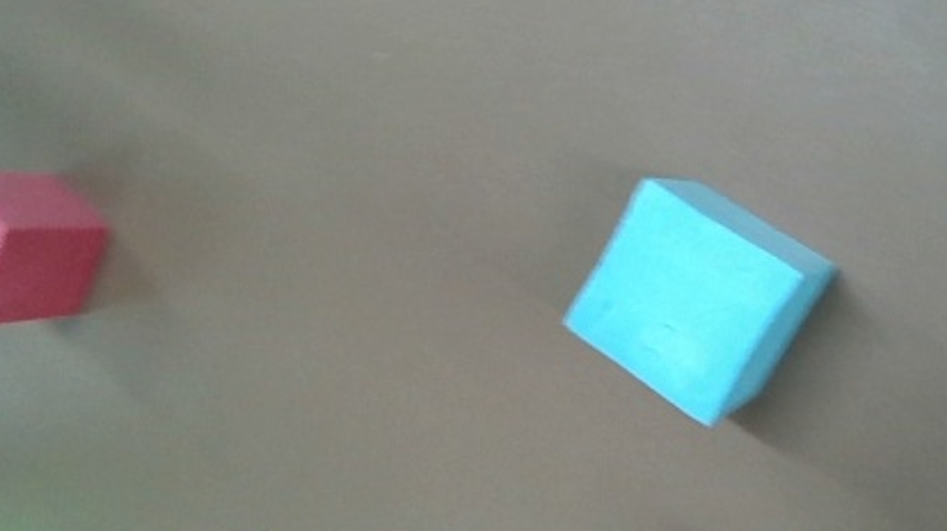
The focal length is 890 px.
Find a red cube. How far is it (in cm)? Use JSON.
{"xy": [5, 243], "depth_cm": 46.1}
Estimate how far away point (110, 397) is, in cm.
51.1
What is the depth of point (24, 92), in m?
0.545
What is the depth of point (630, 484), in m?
0.370
